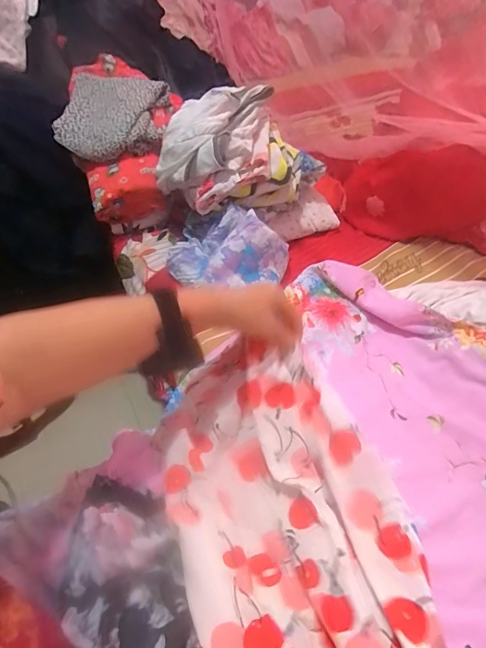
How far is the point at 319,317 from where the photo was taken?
0.629m

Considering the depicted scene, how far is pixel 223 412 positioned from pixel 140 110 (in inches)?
22.55

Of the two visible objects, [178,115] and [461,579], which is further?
[178,115]

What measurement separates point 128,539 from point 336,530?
202 millimetres

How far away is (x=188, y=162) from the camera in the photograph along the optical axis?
635 mm

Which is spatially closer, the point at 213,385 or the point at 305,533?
the point at 305,533

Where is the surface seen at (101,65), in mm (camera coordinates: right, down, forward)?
(-283, -516, 794)

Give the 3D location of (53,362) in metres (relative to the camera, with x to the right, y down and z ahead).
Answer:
(-0.166, 0.034, 0.348)

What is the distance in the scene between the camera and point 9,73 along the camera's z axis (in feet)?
2.297

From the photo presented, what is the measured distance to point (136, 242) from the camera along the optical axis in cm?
74.9

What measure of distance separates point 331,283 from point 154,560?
19.00 inches

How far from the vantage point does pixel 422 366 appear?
0.569 m

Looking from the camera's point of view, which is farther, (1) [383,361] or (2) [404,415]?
(1) [383,361]

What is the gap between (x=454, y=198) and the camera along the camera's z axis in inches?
27.33

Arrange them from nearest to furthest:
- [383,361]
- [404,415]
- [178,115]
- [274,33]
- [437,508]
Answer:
[437,508]
[404,415]
[383,361]
[178,115]
[274,33]

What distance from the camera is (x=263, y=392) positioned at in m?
0.471

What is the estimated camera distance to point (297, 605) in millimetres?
367

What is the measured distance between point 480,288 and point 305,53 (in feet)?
4.377

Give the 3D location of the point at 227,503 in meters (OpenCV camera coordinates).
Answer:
(-0.017, 0.199, 0.440)

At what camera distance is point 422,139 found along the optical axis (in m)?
0.702

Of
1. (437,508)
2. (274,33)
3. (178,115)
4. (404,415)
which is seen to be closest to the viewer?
(437,508)

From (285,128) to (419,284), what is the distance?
24.23 inches

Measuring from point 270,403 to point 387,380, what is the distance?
200 mm
